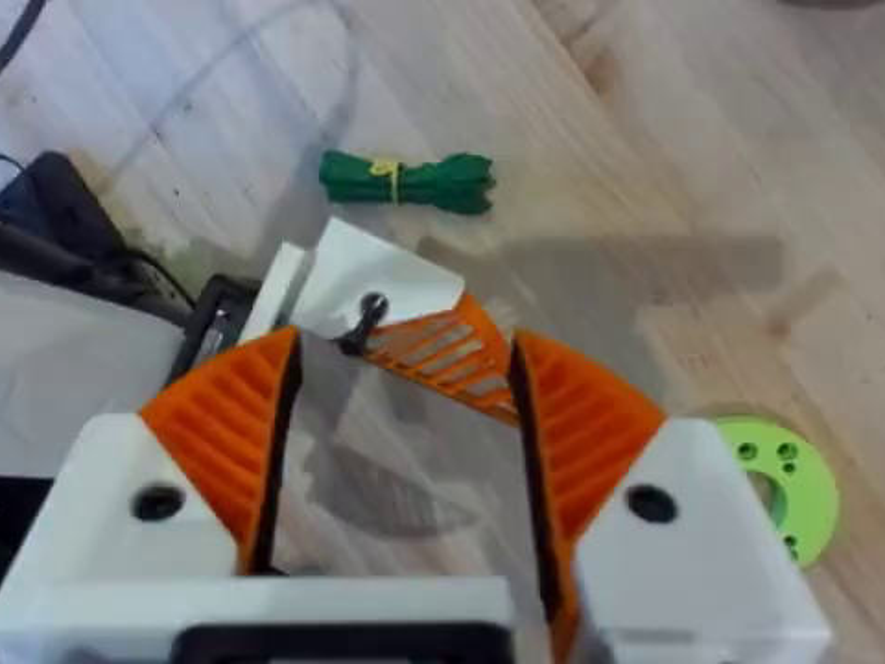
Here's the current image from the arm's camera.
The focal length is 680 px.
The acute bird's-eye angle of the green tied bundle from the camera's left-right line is 7 degrees.
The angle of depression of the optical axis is 79 degrees.
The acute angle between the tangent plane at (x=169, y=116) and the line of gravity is 90 degrees.
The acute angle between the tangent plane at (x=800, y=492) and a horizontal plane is 0 degrees.
